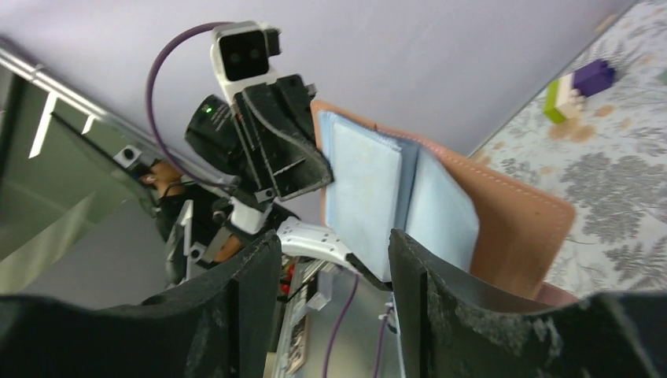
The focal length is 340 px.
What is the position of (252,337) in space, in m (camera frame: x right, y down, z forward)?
(-0.025, 0.042, 0.099)

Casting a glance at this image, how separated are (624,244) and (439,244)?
302 mm

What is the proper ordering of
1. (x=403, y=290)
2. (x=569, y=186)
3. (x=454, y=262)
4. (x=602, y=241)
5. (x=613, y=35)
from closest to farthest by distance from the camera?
(x=403, y=290) < (x=454, y=262) < (x=602, y=241) < (x=569, y=186) < (x=613, y=35)

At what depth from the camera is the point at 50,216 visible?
2988 millimetres

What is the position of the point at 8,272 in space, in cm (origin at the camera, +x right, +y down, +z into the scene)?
(-324.6, 78.2, 332.8)

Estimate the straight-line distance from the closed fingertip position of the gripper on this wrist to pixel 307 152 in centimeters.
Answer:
10.3

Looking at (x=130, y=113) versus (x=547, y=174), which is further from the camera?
(x=130, y=113)

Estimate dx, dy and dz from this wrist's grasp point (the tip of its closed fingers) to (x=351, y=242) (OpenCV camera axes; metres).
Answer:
(0.011, 0.016, 0.086)

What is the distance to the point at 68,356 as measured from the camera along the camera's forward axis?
0.123 ft

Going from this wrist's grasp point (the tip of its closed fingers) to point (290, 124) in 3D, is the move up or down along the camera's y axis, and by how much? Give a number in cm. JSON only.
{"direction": "up", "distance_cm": 7.1}

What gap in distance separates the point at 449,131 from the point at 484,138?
7.7cm

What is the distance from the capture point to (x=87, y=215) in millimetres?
2974

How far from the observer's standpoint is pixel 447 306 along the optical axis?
72 millimetres

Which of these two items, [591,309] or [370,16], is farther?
[370,16]

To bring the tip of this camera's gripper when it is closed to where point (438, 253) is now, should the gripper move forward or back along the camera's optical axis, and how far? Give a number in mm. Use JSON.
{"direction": "forward", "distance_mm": 20}

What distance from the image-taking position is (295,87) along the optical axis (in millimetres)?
289

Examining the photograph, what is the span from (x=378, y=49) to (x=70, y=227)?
3.50m

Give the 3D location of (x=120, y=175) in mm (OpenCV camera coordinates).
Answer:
(-427, -35, 667)

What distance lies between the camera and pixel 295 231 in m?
0.60

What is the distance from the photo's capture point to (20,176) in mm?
2789

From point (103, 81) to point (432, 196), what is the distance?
81.7 cm

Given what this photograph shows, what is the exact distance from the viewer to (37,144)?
264.0cm

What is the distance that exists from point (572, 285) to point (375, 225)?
29.3 cm

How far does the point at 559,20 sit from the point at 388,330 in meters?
0.64

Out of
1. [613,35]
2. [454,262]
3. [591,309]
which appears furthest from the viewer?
[613,35]

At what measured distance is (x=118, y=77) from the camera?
71.7 cm

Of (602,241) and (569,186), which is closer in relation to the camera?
(602,241)
